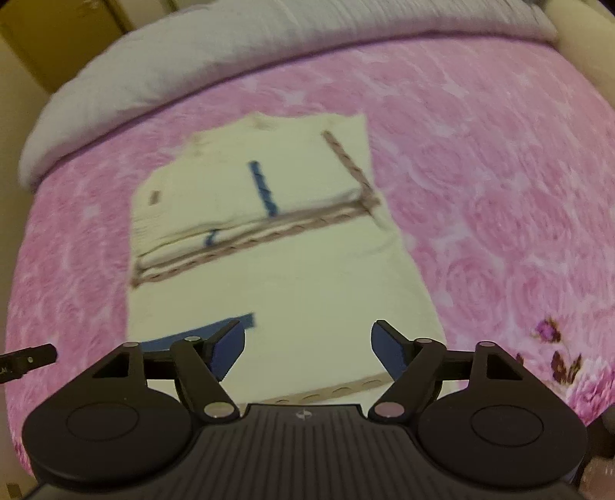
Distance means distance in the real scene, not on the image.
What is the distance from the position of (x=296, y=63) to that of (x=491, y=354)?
2.343ft

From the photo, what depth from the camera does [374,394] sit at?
30.4 cm

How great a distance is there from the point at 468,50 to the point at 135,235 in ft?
2.980

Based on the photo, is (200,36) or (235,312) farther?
(200,36)

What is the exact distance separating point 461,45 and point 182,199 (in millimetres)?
799

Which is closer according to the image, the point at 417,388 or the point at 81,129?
the point at 417,388

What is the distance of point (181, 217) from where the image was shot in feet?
1.436

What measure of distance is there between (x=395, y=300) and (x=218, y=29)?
75.4cm

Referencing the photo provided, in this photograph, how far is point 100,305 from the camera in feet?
1.379

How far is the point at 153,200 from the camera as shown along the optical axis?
1.567ft

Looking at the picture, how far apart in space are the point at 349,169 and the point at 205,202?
240 mm

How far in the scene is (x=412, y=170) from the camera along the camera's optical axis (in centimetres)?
41.1

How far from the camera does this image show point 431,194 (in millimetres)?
392

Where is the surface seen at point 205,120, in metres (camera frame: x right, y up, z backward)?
(-0.224, 0.312, -0.542)

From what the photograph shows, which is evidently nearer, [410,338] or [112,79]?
[410,338]

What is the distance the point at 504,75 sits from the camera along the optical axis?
0.465 m

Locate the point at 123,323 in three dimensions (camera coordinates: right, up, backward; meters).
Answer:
(-0.307, -0.100, -0.398)

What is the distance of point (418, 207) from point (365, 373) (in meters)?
0.241

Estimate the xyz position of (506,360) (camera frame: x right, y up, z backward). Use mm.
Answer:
(64, -31, -72)

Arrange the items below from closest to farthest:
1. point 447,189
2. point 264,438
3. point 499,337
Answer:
point 264,438, point 499,337, point 447,189

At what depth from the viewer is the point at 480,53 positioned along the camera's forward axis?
504 millimetres

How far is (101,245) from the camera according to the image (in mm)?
472

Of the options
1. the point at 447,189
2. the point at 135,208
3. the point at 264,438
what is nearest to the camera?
the point at 264,438
